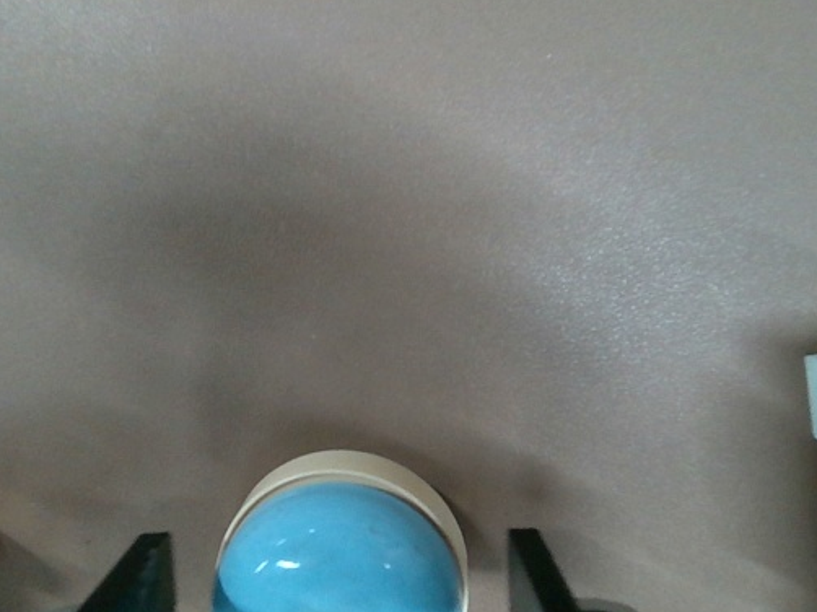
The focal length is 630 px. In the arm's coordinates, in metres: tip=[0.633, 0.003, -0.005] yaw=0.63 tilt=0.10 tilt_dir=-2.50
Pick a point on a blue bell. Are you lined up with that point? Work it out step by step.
Blue bell: pixel (340, 593)
Going straight down, the gripper lands at: (339, 547)
Offset right in the image ≈ 0.006 m
Offset up in the image ≈ 0.007 m, after correcting for the viewing angle (in raw pixels, the point is below the landing spot)
Image right, in the arm's axes = (cos(yaw), sin(yaw)) = (cos(0.63), sin(0.63)) = (0.808, 0.589)
Image up, in the arm's axes = (-sin(yaw), cos(yaw)) = (-0.589, 0.808)
Move = offset right × image right + offset up × image up = 0.006 × (0.808, 0.589) + 0.007 × (-0.589, 0.808) = (0.001, 0.009) m
Target = tip + move = (0.633, 0.003) + (0.001, 0.009) = (0.634, 0.012) m
Distance to move = √(0.001² + 0.009²) = 0.009 m
Lined up (within 0.02 m)? 0.009 < 0.02, so yes
